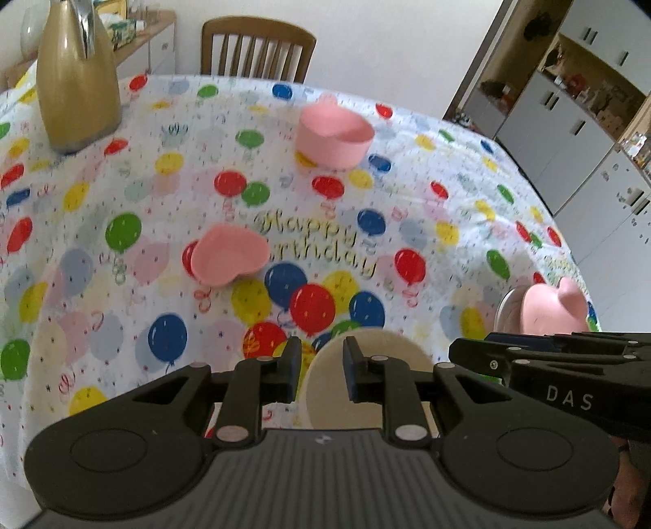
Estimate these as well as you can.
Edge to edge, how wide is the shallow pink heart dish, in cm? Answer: 7.9
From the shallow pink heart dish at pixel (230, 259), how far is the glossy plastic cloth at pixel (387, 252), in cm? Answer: 18.3
